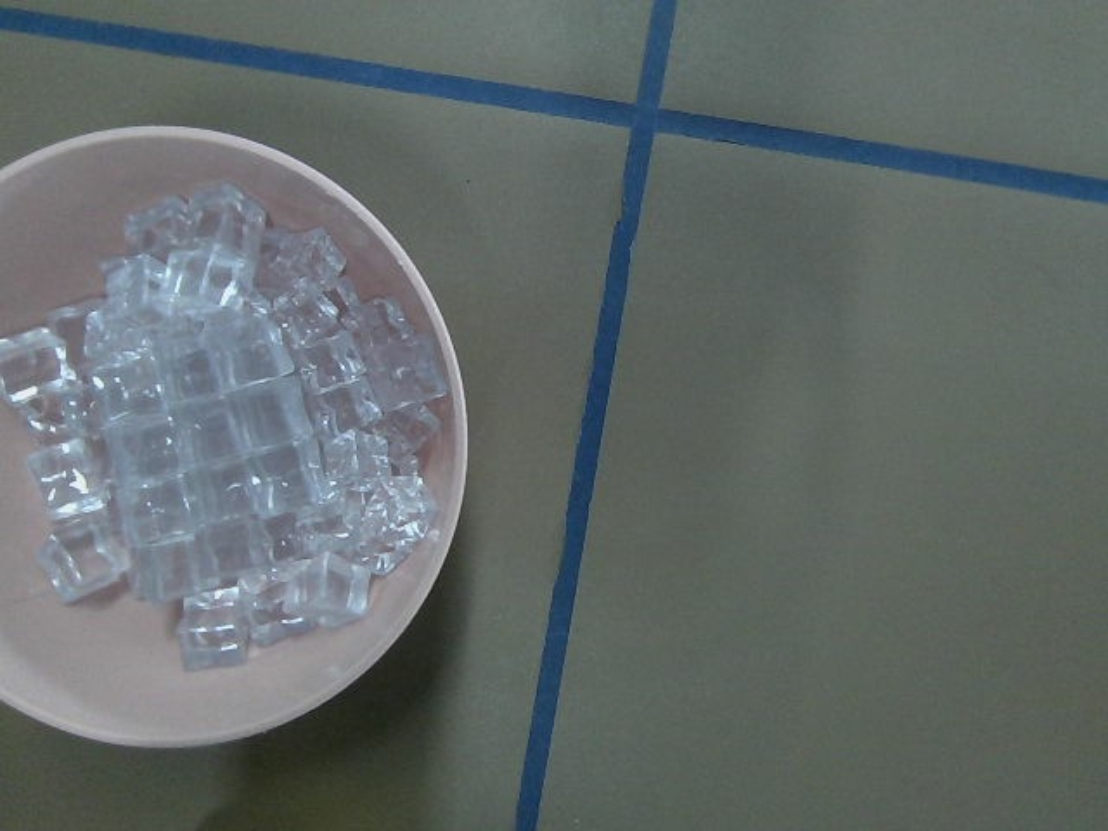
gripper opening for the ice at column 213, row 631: 26 millimeters
